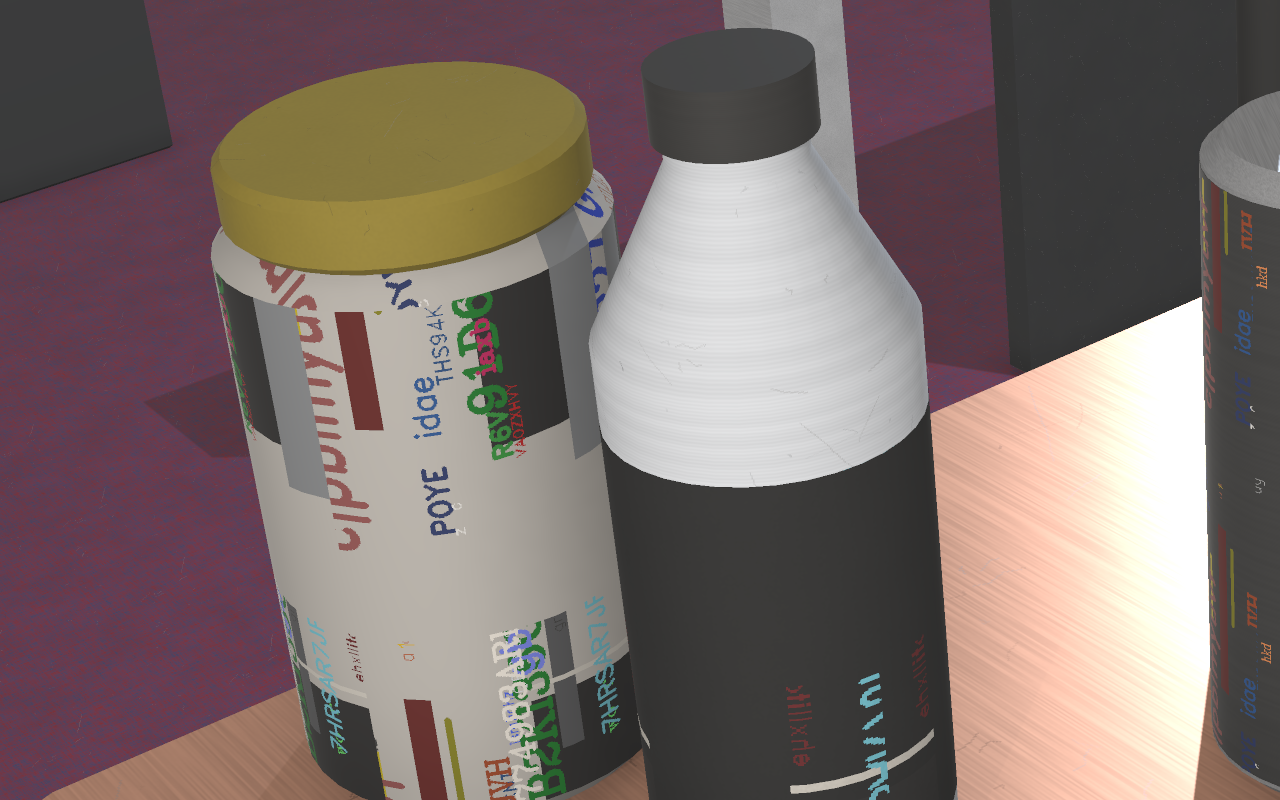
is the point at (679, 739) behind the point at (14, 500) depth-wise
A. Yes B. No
B. No
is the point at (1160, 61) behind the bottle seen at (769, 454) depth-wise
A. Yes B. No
A. Yes
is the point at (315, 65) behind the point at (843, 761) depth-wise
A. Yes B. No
A. Yes
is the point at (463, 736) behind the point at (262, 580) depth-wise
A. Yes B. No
B. No
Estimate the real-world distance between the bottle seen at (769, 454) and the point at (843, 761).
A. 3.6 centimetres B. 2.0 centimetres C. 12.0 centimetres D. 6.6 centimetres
D. 6.6 centimetres
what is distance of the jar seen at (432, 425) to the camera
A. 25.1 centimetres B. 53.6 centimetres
B. 53.6 centimetres
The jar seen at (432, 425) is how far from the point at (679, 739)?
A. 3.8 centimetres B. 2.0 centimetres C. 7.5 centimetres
C. 7.5 centimetres
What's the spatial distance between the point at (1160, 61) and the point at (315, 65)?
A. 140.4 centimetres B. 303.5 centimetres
A. 140.4 centimetres
